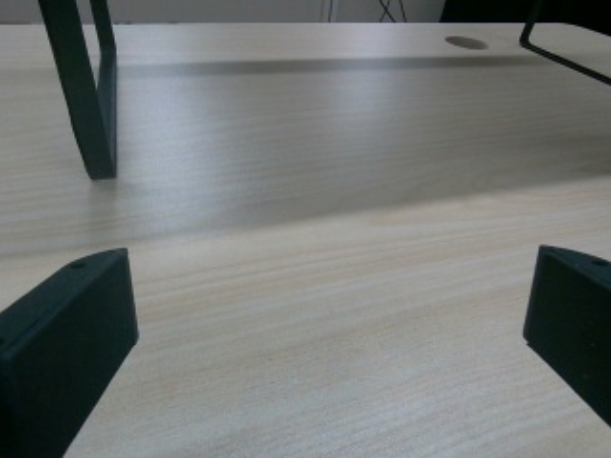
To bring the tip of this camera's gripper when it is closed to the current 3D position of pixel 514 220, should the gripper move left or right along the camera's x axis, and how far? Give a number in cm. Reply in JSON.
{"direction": "right", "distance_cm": 12.9}

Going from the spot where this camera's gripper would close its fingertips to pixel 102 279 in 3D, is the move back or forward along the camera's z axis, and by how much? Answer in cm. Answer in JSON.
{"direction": "back", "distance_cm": 3.6}

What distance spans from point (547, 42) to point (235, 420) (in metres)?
0.73

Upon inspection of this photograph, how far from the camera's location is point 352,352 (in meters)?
0.18

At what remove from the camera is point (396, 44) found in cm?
56.3

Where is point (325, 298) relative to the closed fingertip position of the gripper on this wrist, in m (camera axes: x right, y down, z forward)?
(0.003, 0.027, 0.093)

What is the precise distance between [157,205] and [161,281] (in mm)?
64

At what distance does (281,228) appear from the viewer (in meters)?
0.24

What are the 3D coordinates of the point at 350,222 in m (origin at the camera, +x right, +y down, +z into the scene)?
(0.027, -0.004, 0.255)

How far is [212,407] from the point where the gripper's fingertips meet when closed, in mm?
88

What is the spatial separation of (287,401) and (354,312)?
5.6 cm

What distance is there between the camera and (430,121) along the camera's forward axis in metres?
0.38

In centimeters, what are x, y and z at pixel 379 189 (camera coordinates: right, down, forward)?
(5.0, -2.7, 28.6)

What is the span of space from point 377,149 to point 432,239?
106 millimetres

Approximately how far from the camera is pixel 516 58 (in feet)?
1.87

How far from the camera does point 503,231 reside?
26.2 cm

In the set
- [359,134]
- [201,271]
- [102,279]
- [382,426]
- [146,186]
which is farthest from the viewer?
[359,134]

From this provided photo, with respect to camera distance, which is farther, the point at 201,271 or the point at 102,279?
the point at 201,271

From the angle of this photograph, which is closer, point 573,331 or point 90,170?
point 573,331

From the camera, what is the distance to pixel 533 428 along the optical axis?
0.541 ft

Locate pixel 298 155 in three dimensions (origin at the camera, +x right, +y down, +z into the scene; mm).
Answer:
(-5, -55, 310)

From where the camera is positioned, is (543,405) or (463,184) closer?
(543,405)

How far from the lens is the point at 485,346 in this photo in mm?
194

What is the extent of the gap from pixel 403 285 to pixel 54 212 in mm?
202

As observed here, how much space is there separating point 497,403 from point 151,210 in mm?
204

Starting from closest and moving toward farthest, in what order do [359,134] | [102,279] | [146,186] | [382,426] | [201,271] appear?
[102,279], [382,426], [201,271], [146,186], [359,134]

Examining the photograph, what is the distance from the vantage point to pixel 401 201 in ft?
0.91
